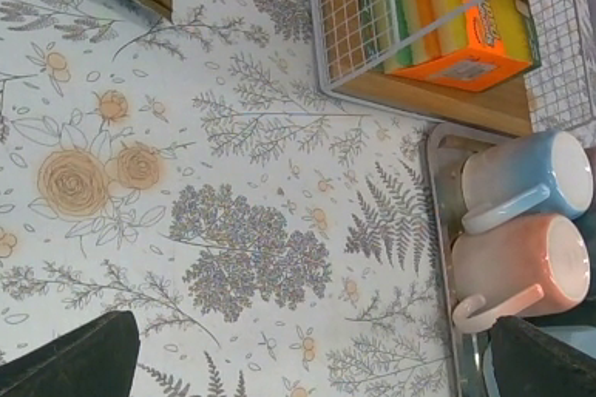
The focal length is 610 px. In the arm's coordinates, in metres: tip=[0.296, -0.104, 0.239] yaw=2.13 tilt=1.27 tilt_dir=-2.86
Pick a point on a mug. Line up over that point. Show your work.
Mug: at (541, 170)
Spot straight below the gripper: (36, 380)
Error right in the picture ~ 0.354 m
Error up in the picture ~ 0.188 m
Picture right, in the arm's axes = (cos(yaw), sin(yaw)) = (cos(2.13), sin(2.13)) = (-0.531, 0.848)
Picture up, in the arm's axes = (-sin(yaw), cos(yaw)) = (-0.848, -0.531)
Move = error right * picture right + error up * picture up = 0.354 * (-0.531, 0.848) + 0.188 * (-0.848, -0.531) = (-0.347, 0.200) m
Target = tip + move = (0.296, -0.104) + (-0.347, 0.200) = (-0.051, 0.096) m
Distance to move = sqrt((-0.347)**2 + 0.200**2) = 0.401 m
Lined up to begin with (within 0.02 m)? 0.401 >= 0.02, so no
